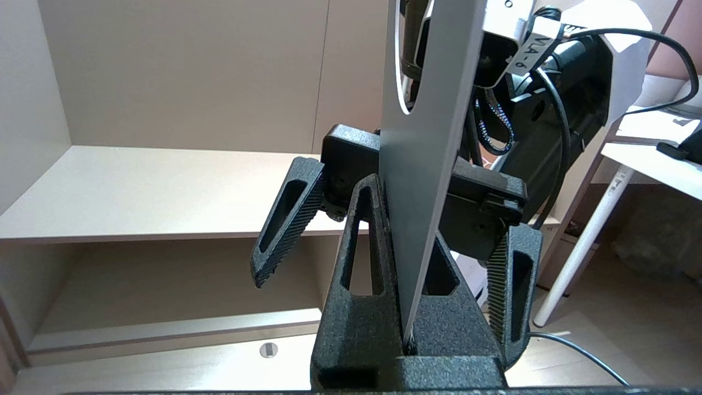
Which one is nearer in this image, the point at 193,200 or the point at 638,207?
the point at 193,200

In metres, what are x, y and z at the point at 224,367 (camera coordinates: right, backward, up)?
(-0.368, -1.016, -0.476)

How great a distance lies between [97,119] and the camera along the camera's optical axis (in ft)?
3.484

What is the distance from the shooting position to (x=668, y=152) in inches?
41.34

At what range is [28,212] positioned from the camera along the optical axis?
2.670 ft

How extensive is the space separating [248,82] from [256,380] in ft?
2.914

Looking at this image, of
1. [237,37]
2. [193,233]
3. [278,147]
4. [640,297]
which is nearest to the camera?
[193,233]

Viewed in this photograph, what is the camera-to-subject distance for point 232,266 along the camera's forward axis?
131.5cm

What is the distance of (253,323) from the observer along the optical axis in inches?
43.67

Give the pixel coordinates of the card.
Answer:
[427,136]

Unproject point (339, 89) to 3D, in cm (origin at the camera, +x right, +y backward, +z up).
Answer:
(-4.4, -121.3, 37.8)

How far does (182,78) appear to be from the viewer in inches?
41.98

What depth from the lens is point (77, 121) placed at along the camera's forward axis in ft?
3.439

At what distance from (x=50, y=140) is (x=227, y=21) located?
580mm

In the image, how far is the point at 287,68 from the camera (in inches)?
44.45

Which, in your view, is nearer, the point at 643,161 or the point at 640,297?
the point at 643,161

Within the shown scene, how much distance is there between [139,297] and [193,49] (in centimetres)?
78.4

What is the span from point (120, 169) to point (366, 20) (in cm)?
85.9
